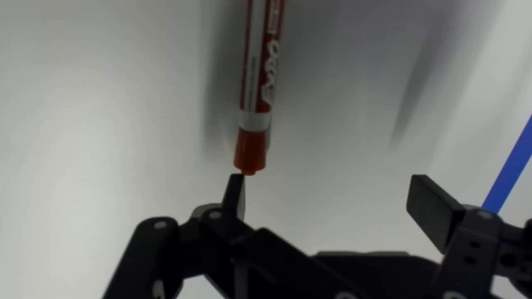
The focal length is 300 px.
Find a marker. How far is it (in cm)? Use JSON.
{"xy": [259, 94], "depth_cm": 16.6}
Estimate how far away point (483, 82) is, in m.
0.21
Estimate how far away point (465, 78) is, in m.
0.20
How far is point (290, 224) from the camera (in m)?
0.22
